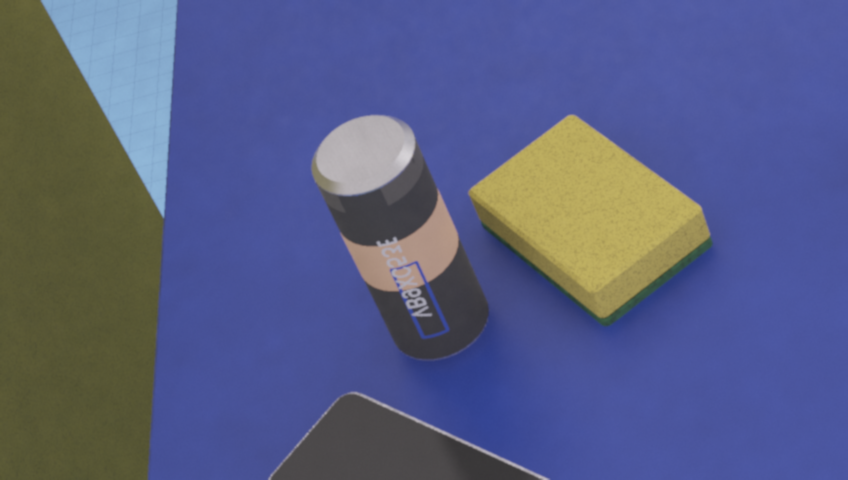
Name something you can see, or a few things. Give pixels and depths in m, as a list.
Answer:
- sponge (591, 219): 1.218 m

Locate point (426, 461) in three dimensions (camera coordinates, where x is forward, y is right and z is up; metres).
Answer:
(1.170, 0.001, -0.109)

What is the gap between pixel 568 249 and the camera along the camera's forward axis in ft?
3.965

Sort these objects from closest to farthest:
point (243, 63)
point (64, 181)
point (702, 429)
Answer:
1. point (702, 429)
2. point (243, 63)
3. point (64, 181)

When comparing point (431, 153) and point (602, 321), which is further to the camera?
point (431, 153)

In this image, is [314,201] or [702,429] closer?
[702,429]

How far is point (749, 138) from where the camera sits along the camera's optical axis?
4.149ft

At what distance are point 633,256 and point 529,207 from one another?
0.240 feet

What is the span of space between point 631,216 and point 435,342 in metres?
0.119

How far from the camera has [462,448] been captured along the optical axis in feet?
3.834

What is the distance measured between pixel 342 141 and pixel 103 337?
2.655ft

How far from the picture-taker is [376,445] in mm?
1188

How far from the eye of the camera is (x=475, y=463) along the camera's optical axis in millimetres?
1160

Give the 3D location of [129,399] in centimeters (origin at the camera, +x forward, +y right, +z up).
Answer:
(195.0, -24.2, -13.1)

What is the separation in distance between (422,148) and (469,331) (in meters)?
0.161

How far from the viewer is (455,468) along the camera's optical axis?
1161 mm

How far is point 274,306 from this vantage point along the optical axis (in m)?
1.290

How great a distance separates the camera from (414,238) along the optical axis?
1.161 metres
